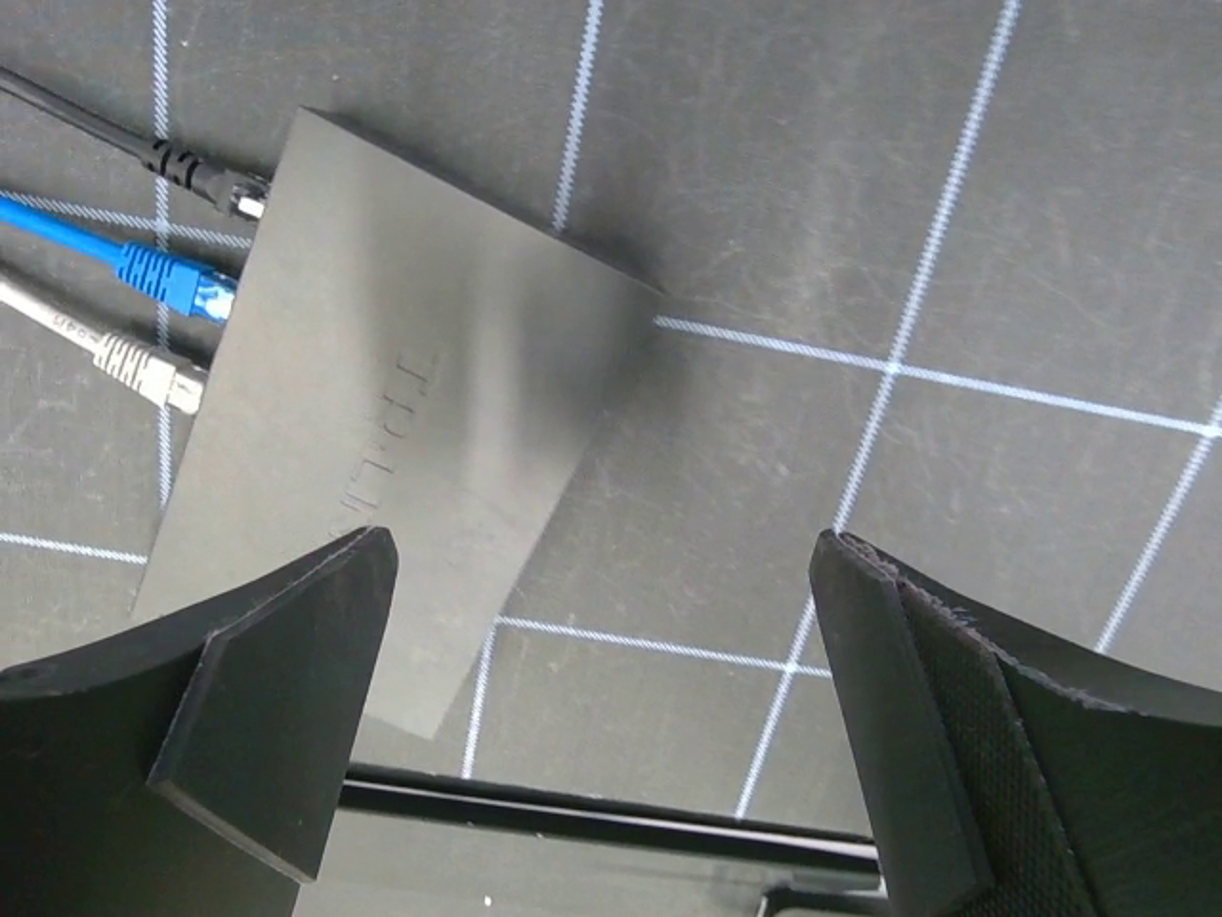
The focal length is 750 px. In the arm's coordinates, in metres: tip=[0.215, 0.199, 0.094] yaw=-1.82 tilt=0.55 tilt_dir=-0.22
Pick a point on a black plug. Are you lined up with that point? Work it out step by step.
Black plug: at (226, 188)
Spot straight below the gripper: (610, 431)
Offset right in the picture ≈ -0.099 m
Offset up in the picture ≈ 0.069 m
Picture right, in the arm's axes = (cos(yaw), sin(yaw)) = (cos(-1.82), sin(-1.82)) = (-0.247, -0.969)
Picture up, in the arm's axes = (-sin(yaw), cos(yaw)) = (0.969, -0.247)
Move = offset right * picture right + offset up * picture up = -0.099 * (-0.247, -0.969) + 0.069 * (0.969, -0.247) = (0.091, 0.079) m
Target = tip + move = (0.215, 0.199) + (0.091, 0.079) = (0.306, 0.278) m
Distance to move = sqrt(0.091^2 + 0.079^2) = 0.121 m
Lined up (within 0.02 m)? 0.121 >= 0.02, so no
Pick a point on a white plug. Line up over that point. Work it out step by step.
White plug: at (155, 373)
Spot straight below the gripper: (610, 431)
Offset right in the picture ≈ -0.126 m
Offset up in the picture ≈ 0.021 m
Picture right, in the arm's axes = (cos(yaw), sin(yaw)) = (cos(-1.82), sin(-1.82)) = (-0.247, -0.969)
Picture up, in the arm's axes = (-sin(yaw), cos(yaw)) = (0.969, -0.247)
Move = offset right * picture right + offset up * picture up = -0.126 * (-0.247, -0.969) + 0.021 * (0.969, -0.247) = (0.051, 0.117) m
Target = tip + move = (0.215, 0.199) + (0.051, 0.117) = (0.266, 0.316) m
Distance to move = sqrt(0.051^2 + 0.117^2) = 0.128 m
Lined up already (within 0.02 m)? 0.128 >= 0.02, so no
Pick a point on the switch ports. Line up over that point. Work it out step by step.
Switch ports: at (256, 295)
Spot straight below the gripper: (610, 431)
Offset right in the picture ≈ -0.089 m
Offset up in the picture ≈ 0.043 m
Picture right, in the arm's axes = (cos(yaw), sin(yaw)) = (cos(-1.82), sin(-1.82)) = (-0.247, -0.969)
Picture up, in the arm's axes = (-sin(yaw), cos(yaw)) = (0.969, -0.247)
Move = offset right * picture right + offset up * picture up = -0.089 * (-0.247, -0.969) + 0.043 * (0.969, -0.247) = (0.064, 0.076) m
Target = tip + move = (0.215, 0.199) + (0.064, 0.076) = (0.279, 0.275) m
Distance to move = sqrt(0.064^2 + 0.076^2) = 0.099 m
Lined up already (within 0.02 m)? 0.099 >= 0.02, so no
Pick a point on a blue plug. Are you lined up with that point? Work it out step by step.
Blue plug: at (178, 285)
Spot straight below the gripper: (610, 431)
Offset right in the picture ≈ -0.115 m
Offset up in the picture ≈ 0.045 m
Picture right, in the arm's axes = (cos(yaw), sin(yaw)) = (cos(-1.82), sin(-1.82)) = (-0.247, -0.969)
Picture up, in the arm's axes = (-sin(yaw), cos(yaw)) = (0.969, -0.247)
Move = offset right * picture right + offset up * picture up = -0.115 * (-0.247, -0.969) + 0.045 * (0.969, -0.247) = (0.072, 0.100) m
Target = tip + move = (0.215, 0.199) + (0.072, 0.100) = (0.287, 0.299) m
Distance to move = sqrt(0.072^2 + 0.100^2) = 0.123 m
Lined up (within 0.02 m)? 0.123 >= 0.02, so no
